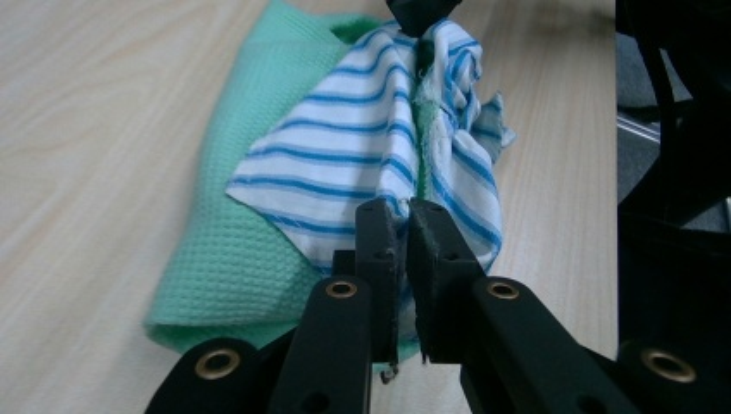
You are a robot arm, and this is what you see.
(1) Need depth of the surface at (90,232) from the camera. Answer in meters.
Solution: 0.138 meters, roughly.
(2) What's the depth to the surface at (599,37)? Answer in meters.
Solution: Estimated at 0.256 meters.
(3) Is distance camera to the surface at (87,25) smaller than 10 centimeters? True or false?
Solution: False.
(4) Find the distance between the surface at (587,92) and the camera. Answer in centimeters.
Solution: 22.5 centimeters, roughly.
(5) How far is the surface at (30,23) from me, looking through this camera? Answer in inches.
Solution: About 7.1 inches from the camera.
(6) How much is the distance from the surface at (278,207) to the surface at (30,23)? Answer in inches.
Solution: Somewhere around 6.8 inches.
